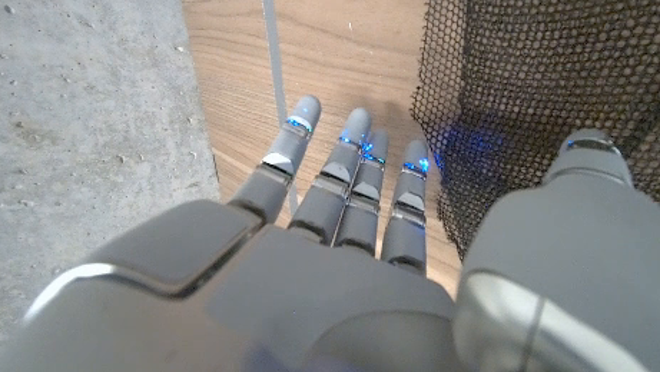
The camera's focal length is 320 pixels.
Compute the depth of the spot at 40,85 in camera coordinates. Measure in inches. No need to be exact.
16 in

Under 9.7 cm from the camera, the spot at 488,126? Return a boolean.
False

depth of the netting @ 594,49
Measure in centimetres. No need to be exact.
12 cm

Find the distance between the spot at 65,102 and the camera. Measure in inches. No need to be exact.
17 in

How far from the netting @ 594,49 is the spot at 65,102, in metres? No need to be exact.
0.52 m

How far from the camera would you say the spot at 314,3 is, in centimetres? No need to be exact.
25 cm

